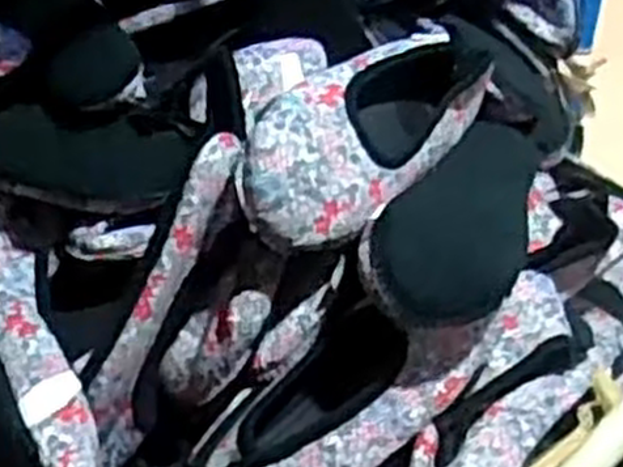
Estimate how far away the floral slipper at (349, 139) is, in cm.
69.7
